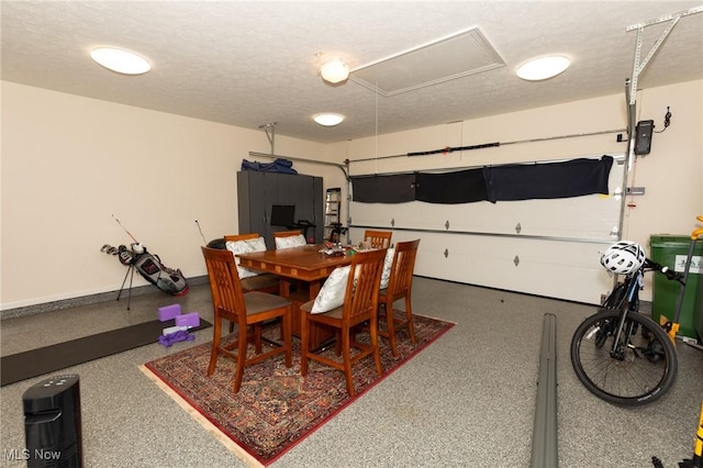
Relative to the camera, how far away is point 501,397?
223 centimetres

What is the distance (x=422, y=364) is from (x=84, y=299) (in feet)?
14.7

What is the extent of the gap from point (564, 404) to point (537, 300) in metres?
2.62

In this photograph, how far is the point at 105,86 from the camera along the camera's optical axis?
3.72 m

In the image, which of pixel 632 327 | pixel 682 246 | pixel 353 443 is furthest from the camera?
pixel 682 246

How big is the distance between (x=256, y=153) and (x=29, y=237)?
11.1 feet

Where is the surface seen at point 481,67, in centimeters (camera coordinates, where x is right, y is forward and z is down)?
(132, 319, -169)

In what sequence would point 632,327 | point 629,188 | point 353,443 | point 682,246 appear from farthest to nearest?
point 629,188 → point 682,246 → point 632,327 → point 353,443

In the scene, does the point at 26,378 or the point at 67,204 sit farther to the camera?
the point at 67,204

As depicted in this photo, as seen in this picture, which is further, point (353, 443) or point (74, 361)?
point (74, 361)

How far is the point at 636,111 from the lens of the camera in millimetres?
3869

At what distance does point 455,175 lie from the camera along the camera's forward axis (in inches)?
212

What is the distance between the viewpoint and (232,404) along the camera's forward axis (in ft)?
7.04

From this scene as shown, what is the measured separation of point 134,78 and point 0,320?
126 inches

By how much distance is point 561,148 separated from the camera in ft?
14.5

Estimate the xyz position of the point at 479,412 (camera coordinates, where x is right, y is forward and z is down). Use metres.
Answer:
(0.84, 2.07, 1.18)

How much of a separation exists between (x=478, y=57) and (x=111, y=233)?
16.6 feet

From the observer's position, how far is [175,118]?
4.89 m

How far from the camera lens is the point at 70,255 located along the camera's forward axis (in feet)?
13.5

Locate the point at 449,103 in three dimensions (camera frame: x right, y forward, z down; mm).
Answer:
(1367, 4367, -1810)

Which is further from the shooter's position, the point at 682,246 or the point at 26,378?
the point at 682,246

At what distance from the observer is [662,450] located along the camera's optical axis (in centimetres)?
176

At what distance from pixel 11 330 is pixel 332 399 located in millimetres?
3728
